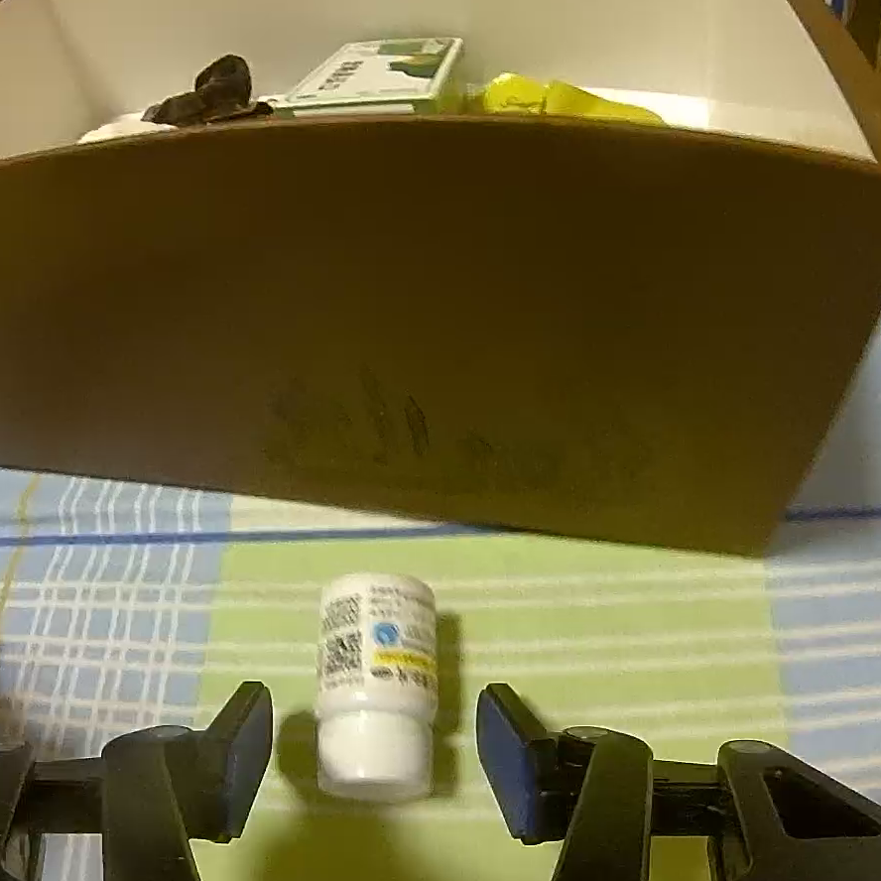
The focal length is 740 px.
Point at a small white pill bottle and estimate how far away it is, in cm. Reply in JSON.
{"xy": [377, 691], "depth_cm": 14.8}
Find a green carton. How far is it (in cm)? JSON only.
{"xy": [377, 75], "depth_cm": 24.1}
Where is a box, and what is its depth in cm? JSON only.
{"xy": [327, 314], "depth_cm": 13.7}
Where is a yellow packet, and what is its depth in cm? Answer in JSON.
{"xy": [526, 97], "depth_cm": 28.0}
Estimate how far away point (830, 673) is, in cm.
15.6
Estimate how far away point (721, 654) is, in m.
0.165
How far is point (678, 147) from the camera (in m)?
0.087
